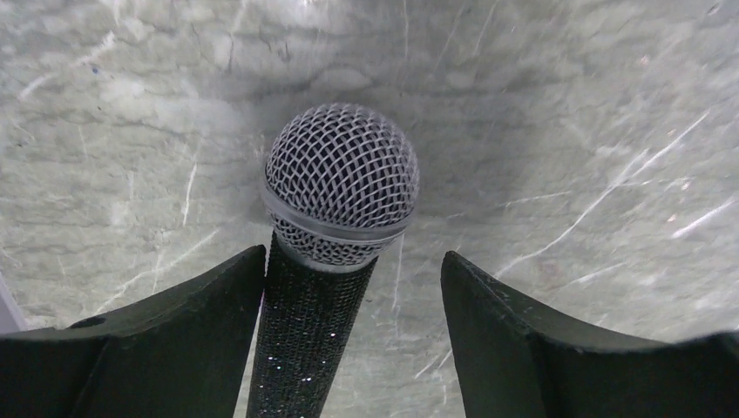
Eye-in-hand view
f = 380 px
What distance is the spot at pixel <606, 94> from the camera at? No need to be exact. 134 mm.
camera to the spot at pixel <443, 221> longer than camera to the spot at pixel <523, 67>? Yes.
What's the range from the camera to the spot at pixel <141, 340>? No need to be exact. 66 mm.
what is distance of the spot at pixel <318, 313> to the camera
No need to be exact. 133 mm.
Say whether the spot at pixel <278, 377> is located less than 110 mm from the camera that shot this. No.
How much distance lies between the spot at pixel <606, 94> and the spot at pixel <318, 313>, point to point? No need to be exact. 129 mm.
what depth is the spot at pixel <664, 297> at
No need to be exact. 187 mm.
